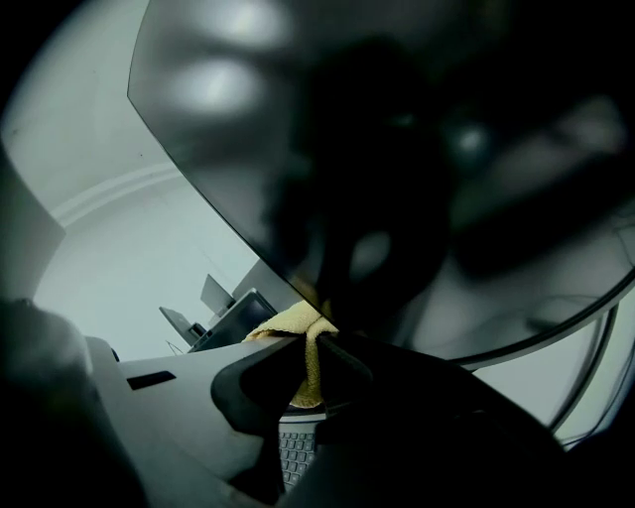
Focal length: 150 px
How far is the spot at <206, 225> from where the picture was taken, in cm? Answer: ~180.0 centimeters
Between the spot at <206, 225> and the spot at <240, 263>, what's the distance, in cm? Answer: ~72.4 centimeters
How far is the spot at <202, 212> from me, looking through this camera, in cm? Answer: ~182.7 centimeters
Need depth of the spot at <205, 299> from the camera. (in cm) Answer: ~108.9 centimeters
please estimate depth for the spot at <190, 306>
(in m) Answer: ~1.299 meters
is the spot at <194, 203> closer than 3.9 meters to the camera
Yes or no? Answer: yes
